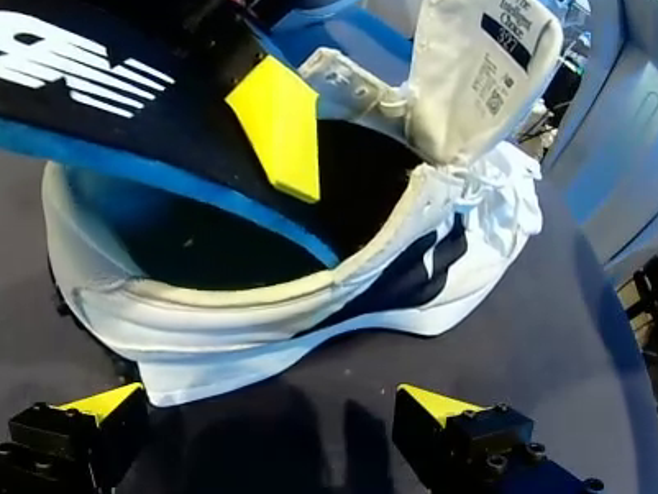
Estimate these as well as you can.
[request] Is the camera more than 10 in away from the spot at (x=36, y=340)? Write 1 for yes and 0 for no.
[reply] 0
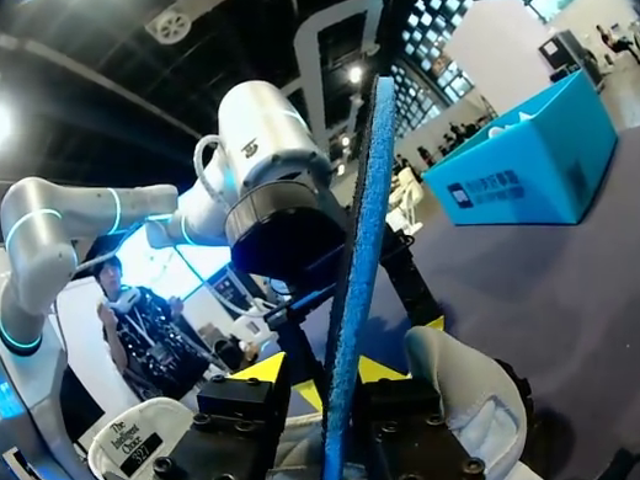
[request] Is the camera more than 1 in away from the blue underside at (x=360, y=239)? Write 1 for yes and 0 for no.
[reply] 1
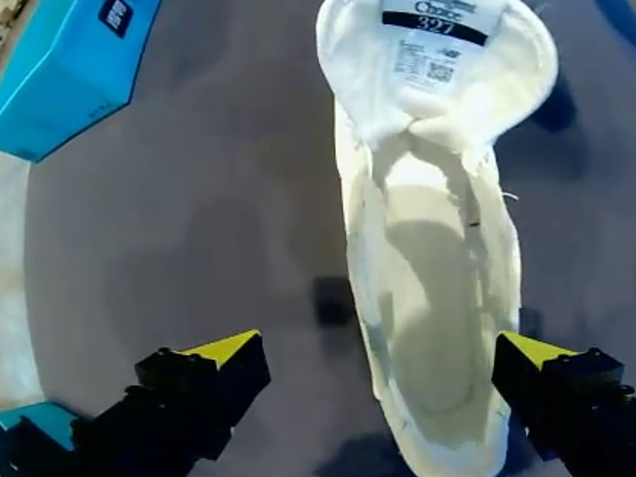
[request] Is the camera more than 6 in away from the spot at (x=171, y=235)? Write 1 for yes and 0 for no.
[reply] 1
